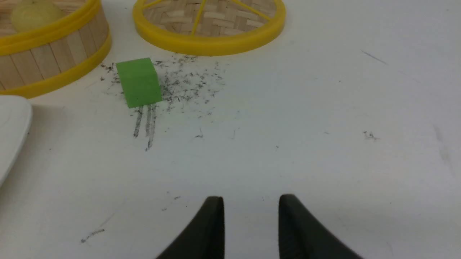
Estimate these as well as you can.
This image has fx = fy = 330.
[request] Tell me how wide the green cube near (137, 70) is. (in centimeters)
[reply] 3.4 cm
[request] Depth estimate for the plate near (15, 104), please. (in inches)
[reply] 11.2 in
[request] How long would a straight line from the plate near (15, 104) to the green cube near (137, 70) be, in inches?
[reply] 4.2 in
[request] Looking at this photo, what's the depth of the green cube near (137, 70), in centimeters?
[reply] 30.7 cm
